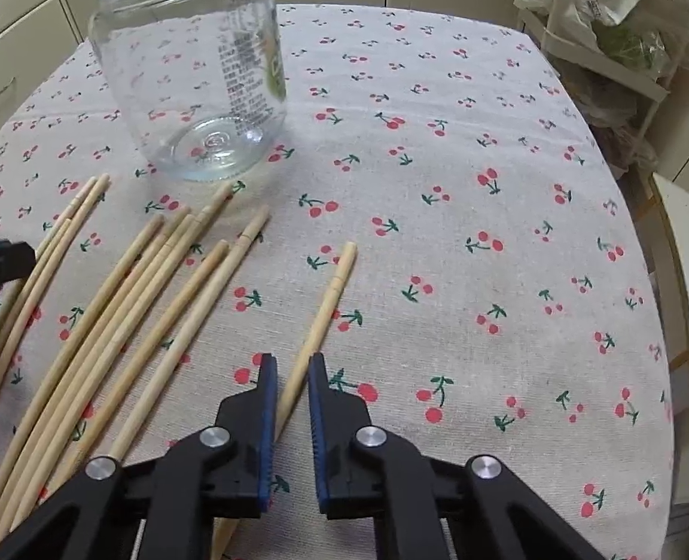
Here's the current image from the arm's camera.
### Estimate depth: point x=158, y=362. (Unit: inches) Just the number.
5.1

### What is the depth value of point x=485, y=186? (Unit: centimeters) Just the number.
17.9

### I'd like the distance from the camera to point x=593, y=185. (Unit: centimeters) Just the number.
18.4

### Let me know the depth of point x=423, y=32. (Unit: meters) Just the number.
0.270

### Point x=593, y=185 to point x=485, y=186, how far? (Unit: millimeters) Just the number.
81

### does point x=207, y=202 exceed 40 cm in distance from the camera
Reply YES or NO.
NO.

